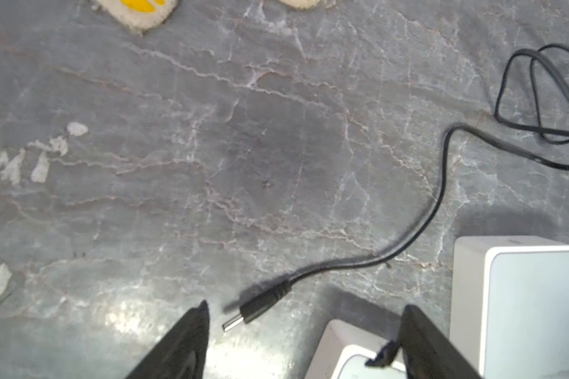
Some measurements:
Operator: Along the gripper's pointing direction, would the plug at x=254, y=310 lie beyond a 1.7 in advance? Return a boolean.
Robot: false
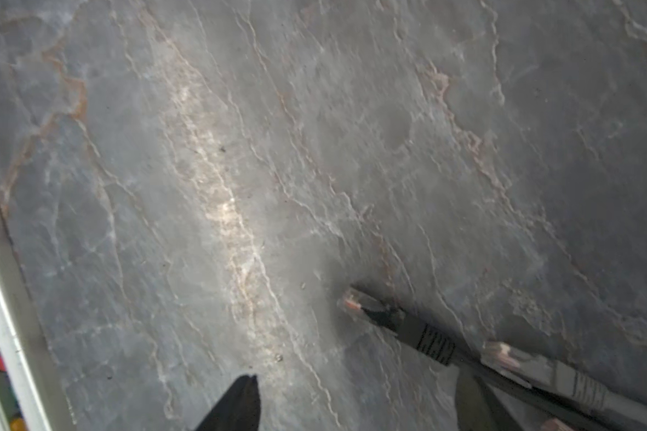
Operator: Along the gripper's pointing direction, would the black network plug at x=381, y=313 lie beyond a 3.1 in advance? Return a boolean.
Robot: false
